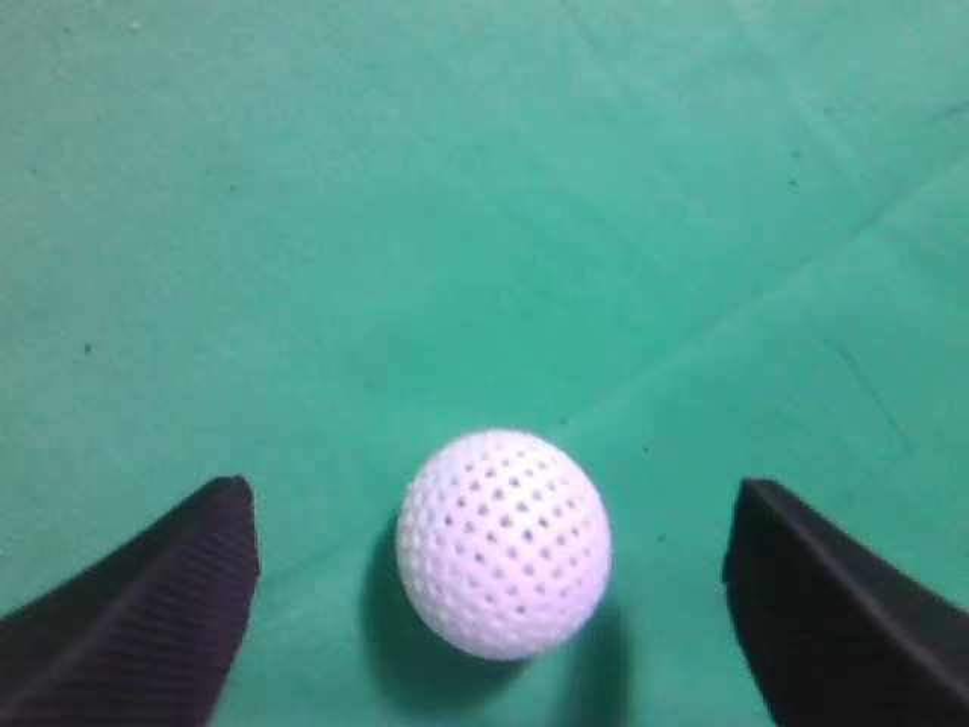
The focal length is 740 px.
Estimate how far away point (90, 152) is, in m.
0.156
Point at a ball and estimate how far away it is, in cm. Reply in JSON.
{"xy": [506, 541], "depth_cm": 12.3}
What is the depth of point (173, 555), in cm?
9.1
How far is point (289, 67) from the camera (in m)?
0.159
